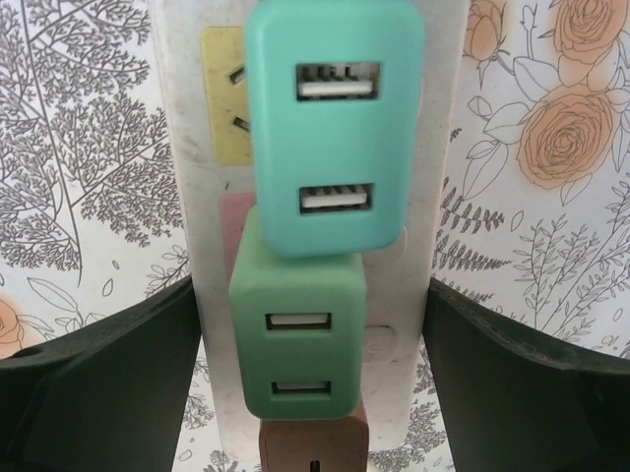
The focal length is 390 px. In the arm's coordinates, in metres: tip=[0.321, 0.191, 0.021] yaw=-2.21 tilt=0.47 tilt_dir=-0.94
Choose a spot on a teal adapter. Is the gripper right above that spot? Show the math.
Teal adapter: at (335, 129)
Where the gripper would land: (312, 284)
Error right in the image ~ -0.005 m (measured parallel to the ground, though from here the point appears right of the landing spot)
Error up in the image ~ 0.069 m
Image right, in the arm's axes = (cos(yaw), sin(yaw)) = (cos(-2.21), sin(-2.21)) = (-0.597, -0.803)
Image up, in the arm's axes = (-sin(yaw), cos(yaw)) = (0.803, -0.597)
Move = error right * image right + error up * image up = -0.005 * (-0.597, -0.803) + 0.069 * (0.803, -0.597) = (0.058, -0.037) m
New position = tip + move = (0.321, 0.191) + (0.058, -0.037) = (0.379, 0.154) m
Length of the move = sqrt(0.058**2 + (-0.037)**2) = 0.069 m
Lined up (within 0.02 m)? 0.069 >= 0.02, so no
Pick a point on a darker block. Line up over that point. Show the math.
Darker block: at (313, 451)
Where the gripper would land: (312, 284)
Error right in the image ~ -0.007 m
Error up in the image ~ -0.018 m
Image right, in the arm's axes = (cos(yaw), sin(yaw)) = (cos(-2.21), sin(-2.21)) = (-0.597, -0.803)
Image up, in the arm's axes = (-sin(yaw), cos(yaw)) = (0.803, -0.597)
Move = error right * image right + error up * image up = -0.007 * (-0.597, -0.803) + (-0.018) * (0.803, -0.597) = (-0.010, 0.016) m
New position = tip + move = (0.321, 0.191) + (-0.010, 0.016) = (0.311, 0.207) m
Length of the move = sqrt((-0.010)**2 + 0.016**2) = 0.019 m
Lined up before the move (within 0.02 m)? 0.019 < 0.02, so yes
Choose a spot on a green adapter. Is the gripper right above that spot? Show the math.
Green adapter: at (297, 344)
Where the gripper would land: (312, 284)
Error right in the image ~ -0.012 m
Error up in the image ~ 0.025 m (measured parallel to the ground, though from here the point appears below the landing spot)
Image right, in the arm's axes = (cos(yaw), sin(yaw)) = (cos(-2.21), sin(-2.21)) = (-0.597, -0.803)
Image up, in the arm's axes = (-sin(yaw), cos(yaw)) = (0.803, -0.597)
Move = error right * image right + error up * image up = -0.012 * (-0.597, -0.803) + 0.025 * (0.803, -0.597) = (0.027, -0.005) m
New position = tip + move = (0.321, 0.191) + (0.027, -0.005) = (0.348, 0.186) m
Length of the move = sqrt(0.027**2 + (-0.005)**2) = 0.027 m
Lined up (within 0.02 m)? 0.027 >= 0.02, so no
